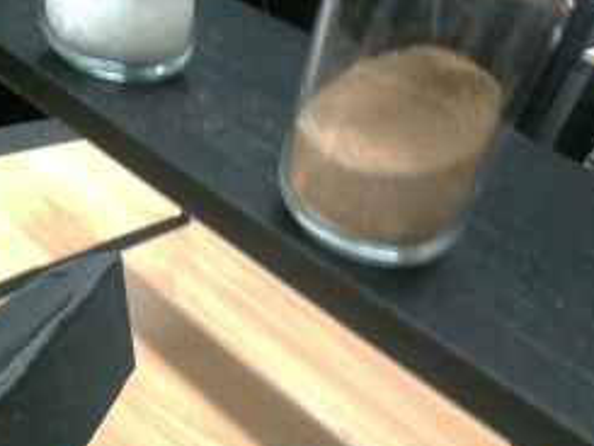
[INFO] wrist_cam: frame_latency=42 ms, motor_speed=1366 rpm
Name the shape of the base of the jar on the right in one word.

Round

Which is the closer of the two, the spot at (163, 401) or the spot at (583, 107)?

The spot at (163, 401), I think.

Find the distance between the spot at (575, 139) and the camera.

About 1769 mm from the camera.

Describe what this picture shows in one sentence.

Two clear glass jars, one holding a brown powder and the other something white, stand on a black shelf above a light wooden surface.

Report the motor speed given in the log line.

The motor speed is 1366 rpm.

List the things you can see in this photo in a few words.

Two glass jars, black shelf, light wooden surface

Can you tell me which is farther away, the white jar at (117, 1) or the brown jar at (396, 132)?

The farther one is the white jar.

